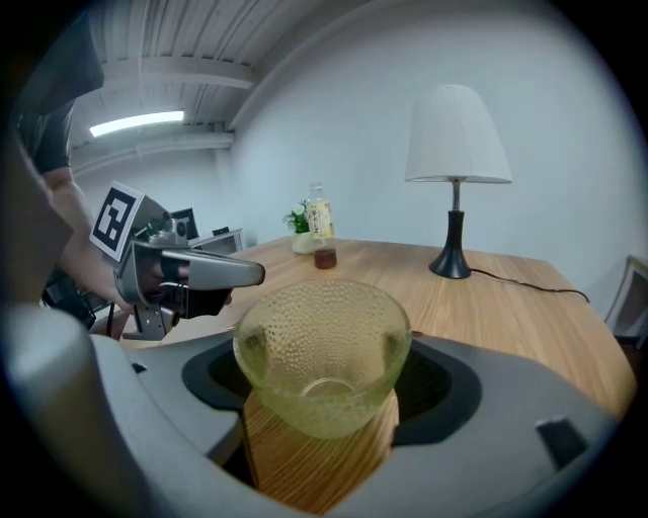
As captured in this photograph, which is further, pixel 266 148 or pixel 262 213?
pixel 262 213

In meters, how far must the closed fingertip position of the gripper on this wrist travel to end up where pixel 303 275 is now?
0.25

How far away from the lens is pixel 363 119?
2.478ft

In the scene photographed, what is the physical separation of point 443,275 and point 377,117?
974mm

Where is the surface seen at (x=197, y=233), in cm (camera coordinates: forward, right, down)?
(222.4, -215.8, -40.1)

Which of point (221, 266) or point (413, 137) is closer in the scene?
point (221, 266)

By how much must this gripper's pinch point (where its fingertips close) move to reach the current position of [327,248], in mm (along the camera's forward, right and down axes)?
(260, 19, -72)

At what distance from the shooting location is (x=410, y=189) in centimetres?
76.4

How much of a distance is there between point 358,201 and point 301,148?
0.72 m

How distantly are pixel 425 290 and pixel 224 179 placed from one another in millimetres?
2971

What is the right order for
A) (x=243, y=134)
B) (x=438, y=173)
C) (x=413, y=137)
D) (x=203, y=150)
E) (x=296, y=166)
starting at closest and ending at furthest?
(x=438, y=173)
(x=413, y=137)
(x=296, y=166)
(x=243, y=134)
(x=203, y=150)

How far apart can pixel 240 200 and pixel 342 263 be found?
8.115 ft

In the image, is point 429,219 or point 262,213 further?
point 262,213

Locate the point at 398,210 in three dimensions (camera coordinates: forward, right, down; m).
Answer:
(0.866, 0.465, -0.278)

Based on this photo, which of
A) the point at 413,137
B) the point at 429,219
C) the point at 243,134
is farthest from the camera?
the point at 243,134

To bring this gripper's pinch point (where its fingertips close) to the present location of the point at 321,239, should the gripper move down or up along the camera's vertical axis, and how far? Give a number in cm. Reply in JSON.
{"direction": "up", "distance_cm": 9.3}

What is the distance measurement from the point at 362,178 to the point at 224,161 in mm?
2460

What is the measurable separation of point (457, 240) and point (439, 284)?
0.10m

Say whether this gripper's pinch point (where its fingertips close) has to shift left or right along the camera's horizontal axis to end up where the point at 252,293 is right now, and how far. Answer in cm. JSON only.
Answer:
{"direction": "left", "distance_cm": 14.1}

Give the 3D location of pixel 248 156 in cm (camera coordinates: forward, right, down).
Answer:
(170.0, -97.2, -131.9)

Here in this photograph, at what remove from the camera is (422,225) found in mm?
792

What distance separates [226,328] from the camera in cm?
20.7

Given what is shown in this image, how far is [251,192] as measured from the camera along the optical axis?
192.3 cm

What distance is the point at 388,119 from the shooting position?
666mm

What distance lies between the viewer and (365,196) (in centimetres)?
98.2

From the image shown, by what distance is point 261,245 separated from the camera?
729 mm

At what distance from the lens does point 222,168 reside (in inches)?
82.08
